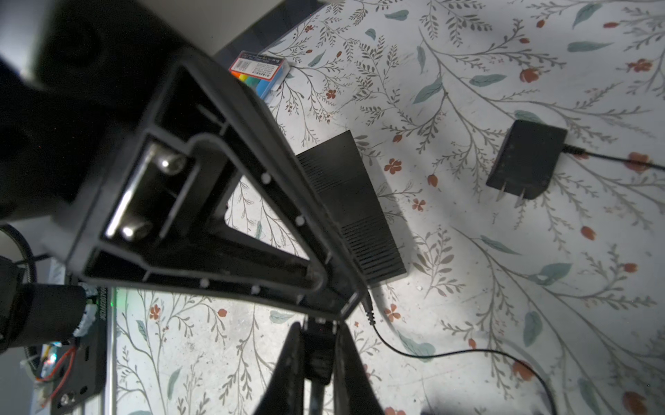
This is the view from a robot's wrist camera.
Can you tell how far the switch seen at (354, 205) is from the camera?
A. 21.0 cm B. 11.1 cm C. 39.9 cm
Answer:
A. 21.0 cm
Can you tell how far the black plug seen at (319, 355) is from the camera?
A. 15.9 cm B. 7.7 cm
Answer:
B. 7.7 cm
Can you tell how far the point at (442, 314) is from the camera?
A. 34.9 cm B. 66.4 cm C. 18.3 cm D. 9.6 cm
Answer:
C. 18.3 cm
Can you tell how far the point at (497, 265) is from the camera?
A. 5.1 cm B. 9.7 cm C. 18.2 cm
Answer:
C. 18.2 cm
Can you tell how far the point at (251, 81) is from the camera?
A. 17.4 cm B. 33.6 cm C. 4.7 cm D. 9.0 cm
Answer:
B. 33.6 cm
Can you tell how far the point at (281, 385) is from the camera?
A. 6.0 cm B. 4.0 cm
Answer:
A. 6.0 cm
